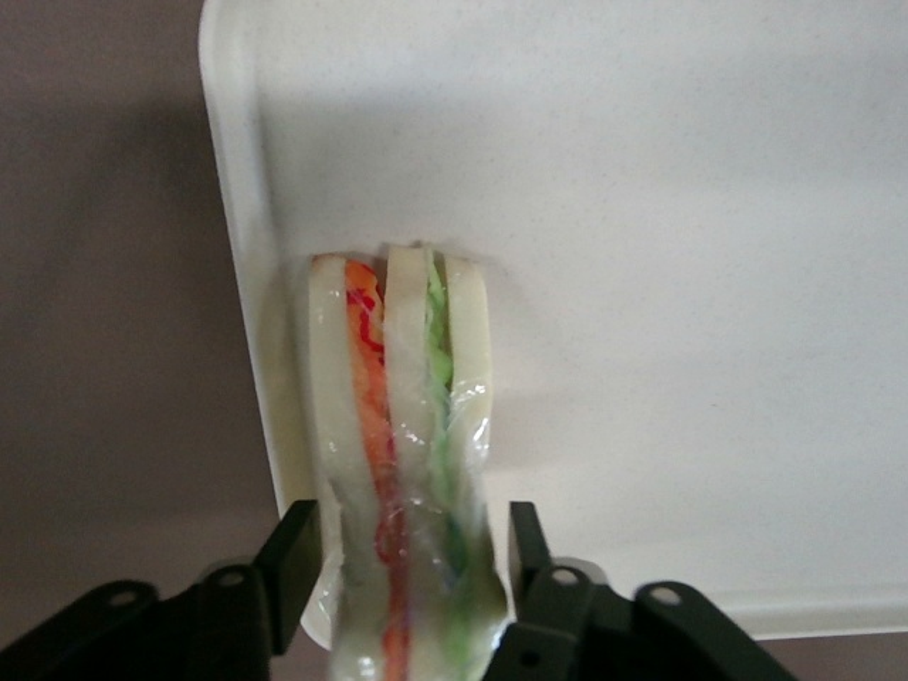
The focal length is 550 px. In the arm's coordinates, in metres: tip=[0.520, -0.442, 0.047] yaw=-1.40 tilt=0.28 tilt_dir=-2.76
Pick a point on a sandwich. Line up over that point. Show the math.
Sandwich: at (403, 440)
Where the gripper would land: (417, 524)
Error right in the picture: about -0.002 m
Error up in the picture: about 0.036 m
Picture right, in the arm's axes = (cos(yaw), sin(yaw)) = (cos(-1.40), sin(-1.40)) = (0.170, -0.985)
Picture up, in the arm's axes = (-sin(yaw), cos(yaw)) = (0.985, 0.170)
Move = error right * picture right + error up * picture up = -0.002 * (0.170, -0.985) + 0.036 * (0.985, 0.170) = (0.035, 0.008) m
New position = tip + move = (0.520, -0.442) + (0.035, 0.008) = (0.555, -0.434) m
Distance to move = sqrt(0.035^2 + 0.008^2) = 0.036 m
Lined up before the move (within 0.02 m)? 0.036 >= 0.02, so no
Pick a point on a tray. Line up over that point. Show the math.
Tray: at (683, 283)
Where the gripper would land: (417, 524)
Error right in the picture: about 0.091 m
Error up in the picture: about 0.058 m
Picture right, in the arm's axes = (cos(yaw), sin(yaw)) = (cos(-1.40), sin(-1.40)) = (0.170, -0.985)
Picture up, in the arm's axes = (-sin(yaw), cos(yaw)) = (0.985, 0.170)
Move = error right * picture right + error up * picture up = 0.091 * (0.170, -0.985) + 0.058 * (0.985, 0.170) = (0.073, -0.080) m
New position = tip + move = (0.520, -0.442) + (0.073, -0.080) = (0.593, -0.522) m
Distance to move = sqrt(0.073^2 + (-0.080)^2) = 0.108 m
Lined up before the move (within 0.02 m)? 0.108 >= 0.02, so no
